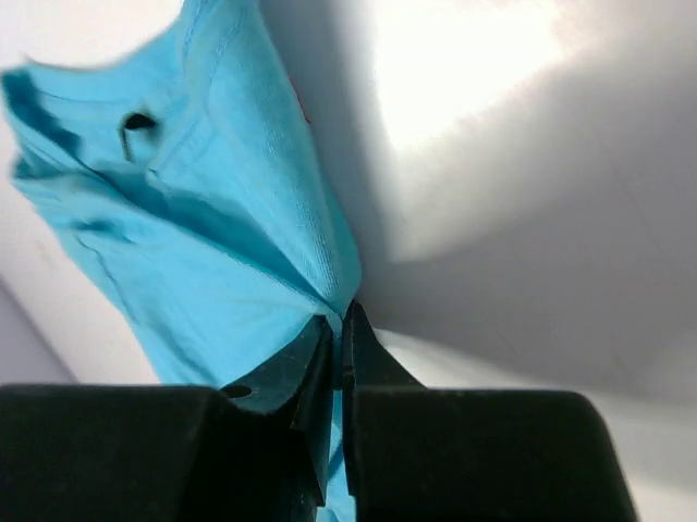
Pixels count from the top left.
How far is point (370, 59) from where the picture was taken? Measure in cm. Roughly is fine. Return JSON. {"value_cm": 10}
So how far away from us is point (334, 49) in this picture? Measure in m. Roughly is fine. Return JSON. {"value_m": 0.10}
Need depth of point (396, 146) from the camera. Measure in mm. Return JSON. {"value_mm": 105}
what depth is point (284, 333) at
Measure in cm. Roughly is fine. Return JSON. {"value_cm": 17}
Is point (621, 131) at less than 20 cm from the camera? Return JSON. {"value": true}
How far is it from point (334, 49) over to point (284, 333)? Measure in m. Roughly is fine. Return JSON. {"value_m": 0.11}
